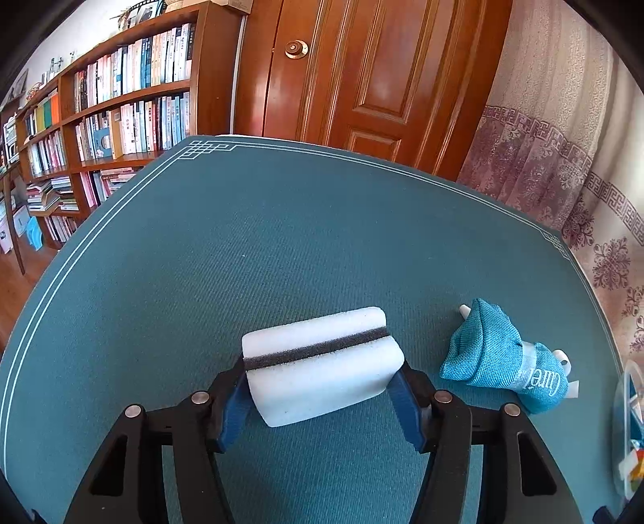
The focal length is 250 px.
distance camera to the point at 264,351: 85 mm.
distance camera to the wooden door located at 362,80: 587 mm.
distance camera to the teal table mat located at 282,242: 187 mm.
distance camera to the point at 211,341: 127 mm.
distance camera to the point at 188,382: 110 mm.
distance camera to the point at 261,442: 98 mm.
